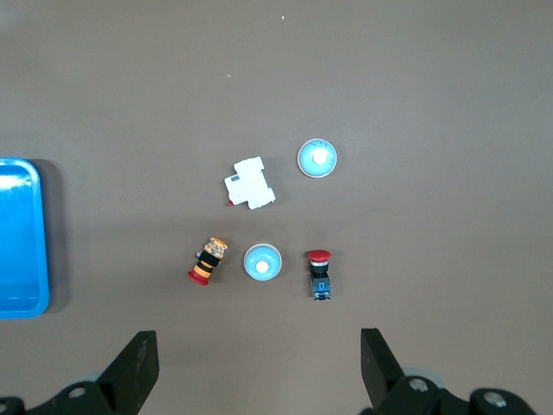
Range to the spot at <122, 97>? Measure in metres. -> 0.57 m.
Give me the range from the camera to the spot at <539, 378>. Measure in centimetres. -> 62 cm.
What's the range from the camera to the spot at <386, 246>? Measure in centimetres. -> 60 cm.
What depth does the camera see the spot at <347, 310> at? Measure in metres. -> 0.61 m.
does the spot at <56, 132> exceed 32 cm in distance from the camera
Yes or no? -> Yes.
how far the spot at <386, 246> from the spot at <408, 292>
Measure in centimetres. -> 9 cm.
